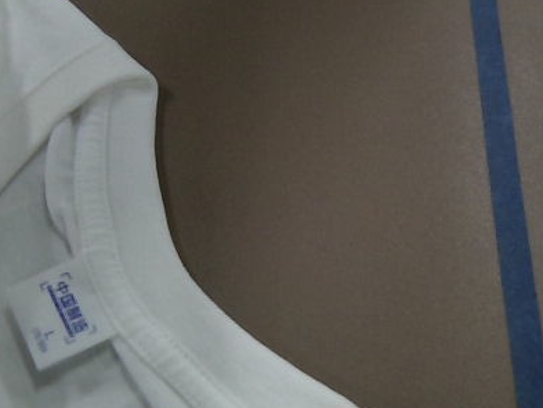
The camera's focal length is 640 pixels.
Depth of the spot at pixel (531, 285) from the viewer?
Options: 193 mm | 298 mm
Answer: 193 mm
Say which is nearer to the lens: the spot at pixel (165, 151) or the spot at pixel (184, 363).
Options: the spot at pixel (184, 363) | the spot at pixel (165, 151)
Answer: the spot at pixel (184, 363)
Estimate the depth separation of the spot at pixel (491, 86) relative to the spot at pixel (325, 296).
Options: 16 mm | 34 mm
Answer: 34 mm
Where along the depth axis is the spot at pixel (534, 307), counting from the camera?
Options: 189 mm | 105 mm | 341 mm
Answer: 189 mm
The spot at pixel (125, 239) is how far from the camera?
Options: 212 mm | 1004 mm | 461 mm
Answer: 212 mm
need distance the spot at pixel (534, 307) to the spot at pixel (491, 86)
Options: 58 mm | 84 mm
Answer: 84 mm
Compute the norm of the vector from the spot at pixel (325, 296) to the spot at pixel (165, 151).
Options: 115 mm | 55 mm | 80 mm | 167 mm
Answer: 80 mm
